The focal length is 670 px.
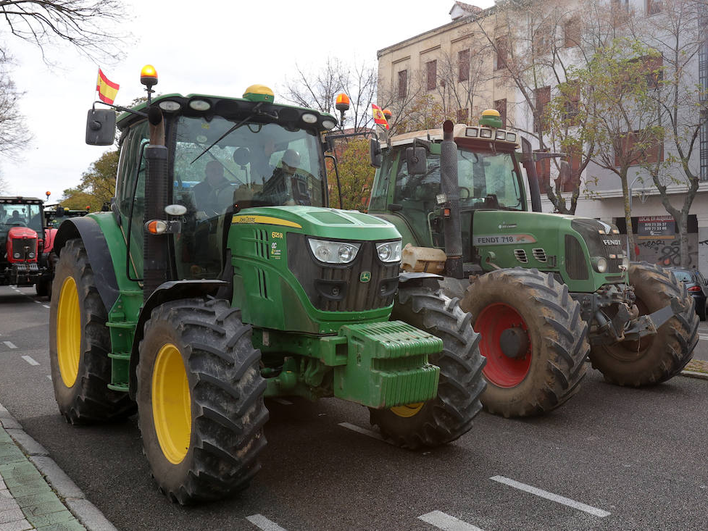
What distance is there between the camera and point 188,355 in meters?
4.01

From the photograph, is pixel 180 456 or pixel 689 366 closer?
pixel 180 456

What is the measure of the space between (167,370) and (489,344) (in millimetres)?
3637

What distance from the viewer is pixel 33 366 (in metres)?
9.41

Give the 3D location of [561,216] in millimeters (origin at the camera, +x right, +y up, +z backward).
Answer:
(2273, 539, -7282)

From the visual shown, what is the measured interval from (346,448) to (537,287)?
2.39 meters

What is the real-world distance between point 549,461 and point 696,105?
2013 cm

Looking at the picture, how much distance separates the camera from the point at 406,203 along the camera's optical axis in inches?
323

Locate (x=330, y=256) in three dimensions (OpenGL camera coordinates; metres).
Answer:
(-0.16, 0.06, -4.35)

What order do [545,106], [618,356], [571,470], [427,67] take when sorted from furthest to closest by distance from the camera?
[427,67] > [545,106] > [618,356] > [571,470]

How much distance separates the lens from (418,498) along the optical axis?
4.34 m

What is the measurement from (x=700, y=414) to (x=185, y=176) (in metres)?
5.37

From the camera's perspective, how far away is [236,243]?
491cm

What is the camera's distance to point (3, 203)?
808 inches

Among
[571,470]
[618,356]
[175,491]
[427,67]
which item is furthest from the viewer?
[427,67]

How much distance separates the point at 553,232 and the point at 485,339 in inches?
55.7

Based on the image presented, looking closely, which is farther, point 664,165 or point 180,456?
point 664,165

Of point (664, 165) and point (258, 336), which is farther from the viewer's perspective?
point (664, 165)

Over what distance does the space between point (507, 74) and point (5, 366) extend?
2137 centimetres

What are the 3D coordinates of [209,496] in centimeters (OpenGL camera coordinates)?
(-87, -139, -404)

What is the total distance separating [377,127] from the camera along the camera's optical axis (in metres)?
6.79

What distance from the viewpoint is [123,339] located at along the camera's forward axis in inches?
214

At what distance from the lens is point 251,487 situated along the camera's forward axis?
4.51 metres
